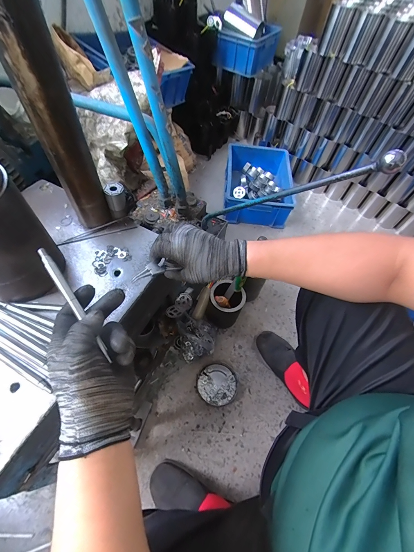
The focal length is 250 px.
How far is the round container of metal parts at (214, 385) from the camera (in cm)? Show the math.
Opposite edges: (216, 363), (216, 407)
True span ≈ 13.8 cm
Span in pixels = 407 − 363 = 44 px
Distance = focal length × true span ÷ span in pixels = 250 × 13.8 ÷ 44 = 78.4 cm
